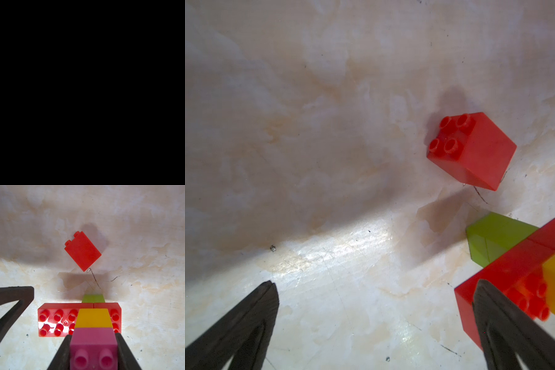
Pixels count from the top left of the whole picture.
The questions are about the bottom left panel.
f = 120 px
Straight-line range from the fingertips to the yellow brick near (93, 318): two centimetres.
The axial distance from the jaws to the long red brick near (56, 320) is three centimetres.
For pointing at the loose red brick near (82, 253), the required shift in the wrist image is up.
